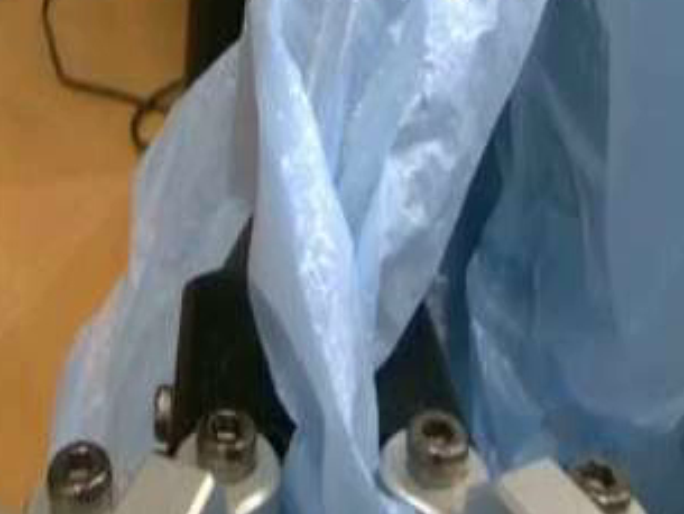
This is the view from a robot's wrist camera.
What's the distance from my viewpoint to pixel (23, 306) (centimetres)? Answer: 65.6 cm.
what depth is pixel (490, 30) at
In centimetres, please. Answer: 11.7 cm.
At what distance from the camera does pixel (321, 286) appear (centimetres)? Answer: 9.6 cm.
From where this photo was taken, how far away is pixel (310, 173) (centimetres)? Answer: 9.9 cm.
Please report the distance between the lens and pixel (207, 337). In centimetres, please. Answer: 10.9 cm.
